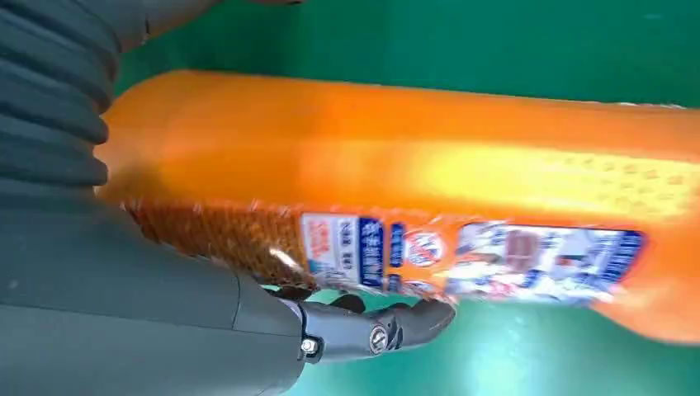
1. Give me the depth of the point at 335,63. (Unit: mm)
137 millimeters
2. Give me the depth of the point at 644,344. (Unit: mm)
198 millimeters
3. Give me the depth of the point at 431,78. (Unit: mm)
133 millimeters
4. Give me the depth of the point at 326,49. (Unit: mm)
135 millimeters
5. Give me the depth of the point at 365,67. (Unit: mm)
136 millimeters
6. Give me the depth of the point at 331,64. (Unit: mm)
138 millimeters
